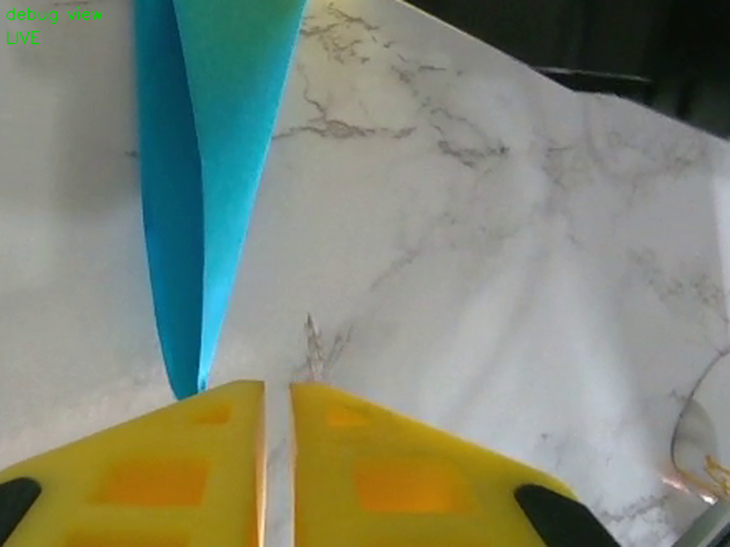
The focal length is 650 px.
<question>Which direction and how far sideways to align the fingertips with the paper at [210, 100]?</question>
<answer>1.3 centimetres to the left</answer>
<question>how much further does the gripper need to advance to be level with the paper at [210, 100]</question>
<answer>4.4 centimetres</answer>
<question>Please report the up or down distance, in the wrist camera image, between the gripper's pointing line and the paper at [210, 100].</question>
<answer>3.2 centimetres up</answer>
